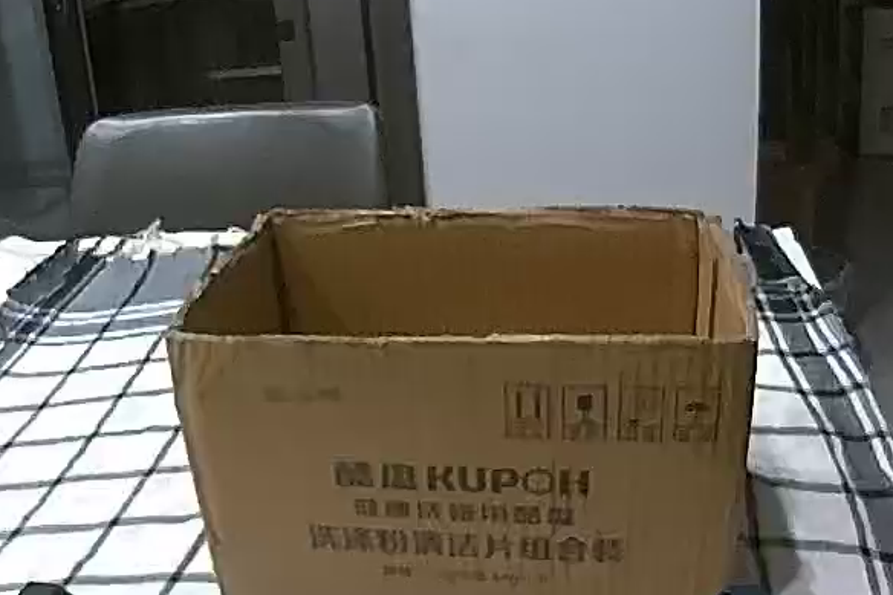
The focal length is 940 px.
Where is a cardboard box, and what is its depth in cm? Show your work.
Location: (485, 422)
Edge pixels: (182, 422), (748, 422)
Apparent size = 748 - 182 = 566 px
Actual size ≈ 22.7 cm
Depth = focal length * actual size / apparent size = 940 * 22.7 / 566 = 37.7 cm
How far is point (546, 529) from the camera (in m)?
0.38
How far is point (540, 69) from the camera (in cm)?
154.9
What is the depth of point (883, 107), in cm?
320.7
